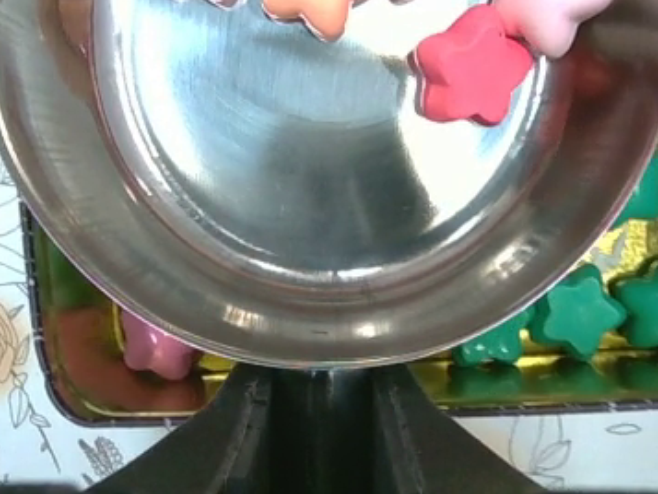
**Question:** What's the camera depth reading for the steel scoop located at column 317, row 172? [inches] Just the number.
**Answer:** 5.6

**Question:** What's the camera depth reading for the spot at column 170, row 406? [inches] Just the number.
**Answer:** 7.1

**Question:** What's the camera depth reading for the spot at column 461, row 281? [inches] Just the number.
**Answer:** 5.2

**Question:** What's the camera depth reading for the spot at column 177, row 236? [inches] Just the number.
**Answer:** 5.4

**Question:** What's the camera depth reading for the spot at column 419, row 329? [inches] Just the number.
**Answer:** 4.9

